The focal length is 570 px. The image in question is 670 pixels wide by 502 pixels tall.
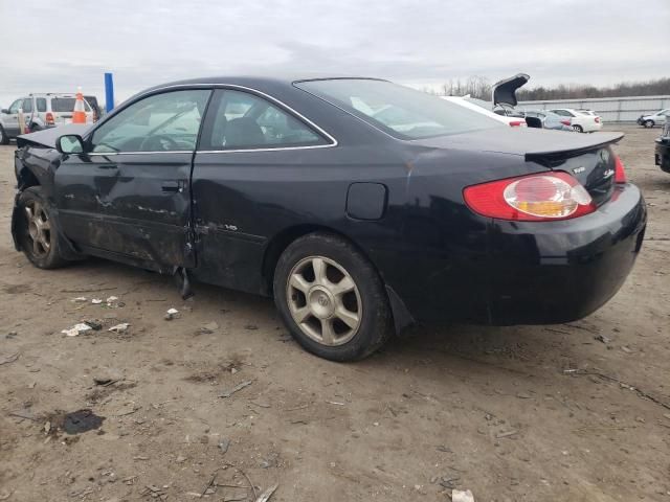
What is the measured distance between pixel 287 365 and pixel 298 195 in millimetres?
920

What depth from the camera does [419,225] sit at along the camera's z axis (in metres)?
2.62

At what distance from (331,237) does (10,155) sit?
1612cm

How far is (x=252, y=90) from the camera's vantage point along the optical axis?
3.32 m

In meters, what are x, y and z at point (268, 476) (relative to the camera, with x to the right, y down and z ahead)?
(-0.25, 0.86, 2.20)

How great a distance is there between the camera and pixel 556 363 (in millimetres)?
3150

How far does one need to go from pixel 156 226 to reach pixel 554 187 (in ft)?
7.92

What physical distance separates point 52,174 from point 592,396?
4.01 m

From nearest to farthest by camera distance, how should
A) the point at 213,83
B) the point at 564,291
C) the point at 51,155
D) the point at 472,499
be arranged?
1. the point at 472,499
2. the point at 564,291
3. the point at 213,83
4. the point at 51,155

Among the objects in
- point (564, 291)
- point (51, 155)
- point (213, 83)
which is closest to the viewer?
point (564, 291)

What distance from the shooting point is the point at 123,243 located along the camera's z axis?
13.1 ft

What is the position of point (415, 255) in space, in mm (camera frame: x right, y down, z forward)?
(371, 22, 2662)

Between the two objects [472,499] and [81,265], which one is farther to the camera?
[81,265]

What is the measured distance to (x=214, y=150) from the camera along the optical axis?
135 inches

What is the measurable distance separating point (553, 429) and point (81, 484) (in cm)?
194

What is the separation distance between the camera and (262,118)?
10.7ft

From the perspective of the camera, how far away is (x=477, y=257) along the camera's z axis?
2.51m

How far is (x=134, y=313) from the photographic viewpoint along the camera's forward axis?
12.8 ft

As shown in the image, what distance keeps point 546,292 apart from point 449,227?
499 mm

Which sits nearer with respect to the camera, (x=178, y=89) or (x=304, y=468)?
(x=304, y=468)

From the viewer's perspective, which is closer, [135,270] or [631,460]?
[631,460]

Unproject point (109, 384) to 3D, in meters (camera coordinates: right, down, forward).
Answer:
(-1.14, 0.67, 2.90)

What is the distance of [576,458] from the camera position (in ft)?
7.57
